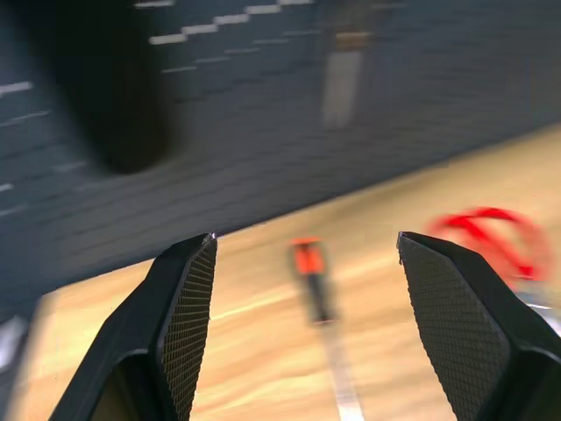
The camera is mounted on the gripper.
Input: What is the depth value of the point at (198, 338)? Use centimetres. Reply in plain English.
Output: I'd say 8.2 centimetres.
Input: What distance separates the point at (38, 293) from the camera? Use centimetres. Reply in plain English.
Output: That's 43.3 centimetres.
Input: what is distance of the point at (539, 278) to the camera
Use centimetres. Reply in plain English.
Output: About 29.3 centimetres from the camera.
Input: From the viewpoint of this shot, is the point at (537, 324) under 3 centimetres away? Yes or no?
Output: no
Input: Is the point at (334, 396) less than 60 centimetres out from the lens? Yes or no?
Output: yes
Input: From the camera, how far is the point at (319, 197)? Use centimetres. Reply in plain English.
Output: The point at (319, 197) sits about 41.4 centimetres away.
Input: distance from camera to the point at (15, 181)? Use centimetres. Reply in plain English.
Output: 31.5 centimetres, roughly.
